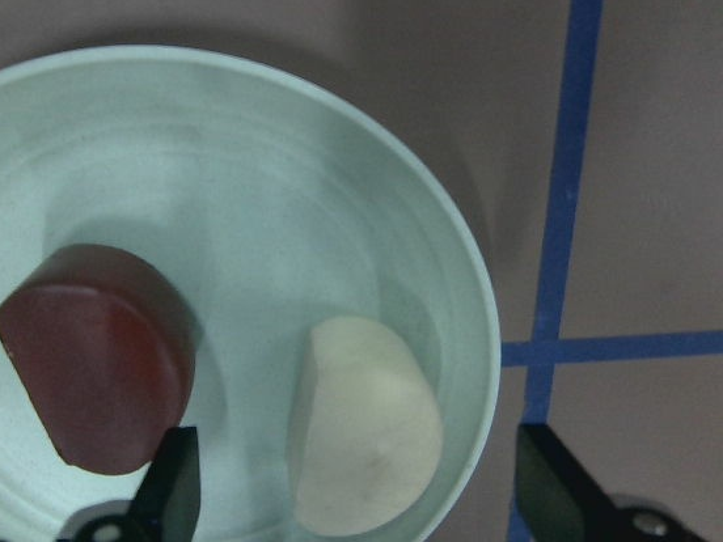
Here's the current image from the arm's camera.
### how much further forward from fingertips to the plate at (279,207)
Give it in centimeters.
about 3.1 centimetres

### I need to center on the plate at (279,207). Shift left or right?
left

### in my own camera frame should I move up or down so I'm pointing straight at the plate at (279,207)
up

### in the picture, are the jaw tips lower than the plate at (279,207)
yes

